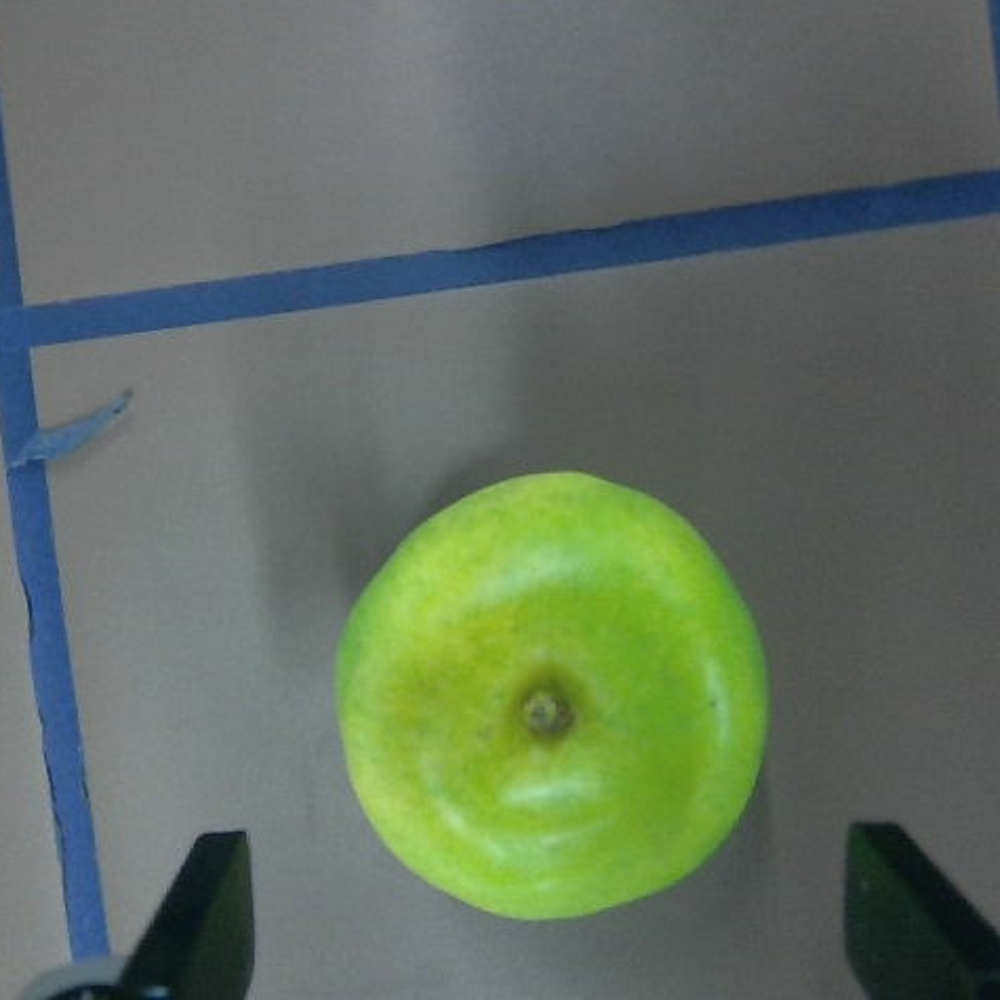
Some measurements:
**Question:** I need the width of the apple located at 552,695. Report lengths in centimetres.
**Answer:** Roughly 7.8 centimetres.

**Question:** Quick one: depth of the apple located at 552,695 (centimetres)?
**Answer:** Estimated at 16.9 centimetres.

